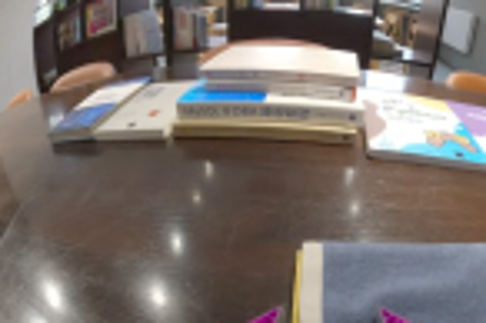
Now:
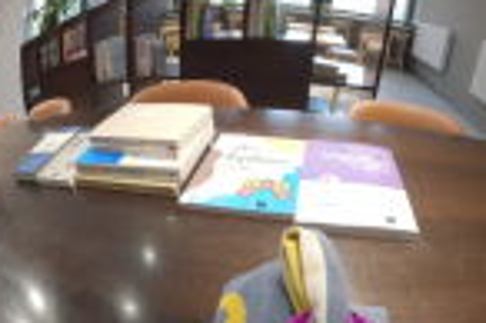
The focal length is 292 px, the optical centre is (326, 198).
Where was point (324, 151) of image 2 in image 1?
[468, 112]
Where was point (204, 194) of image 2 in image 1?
[395, 142]
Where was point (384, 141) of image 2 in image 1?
out of view
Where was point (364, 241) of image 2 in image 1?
out of view
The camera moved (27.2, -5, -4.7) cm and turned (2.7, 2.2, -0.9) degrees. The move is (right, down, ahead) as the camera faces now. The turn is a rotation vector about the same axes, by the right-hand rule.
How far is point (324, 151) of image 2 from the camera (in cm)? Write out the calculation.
In image 1: (468, 112)
Lens distortion: too large to triangulate
Estimated depth ≈ 58.8 cm
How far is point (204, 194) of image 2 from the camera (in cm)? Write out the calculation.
In image 1: (395, 142)
Lens distortion: too large to triangulate
Estimated depth ≈ 43.6 cm
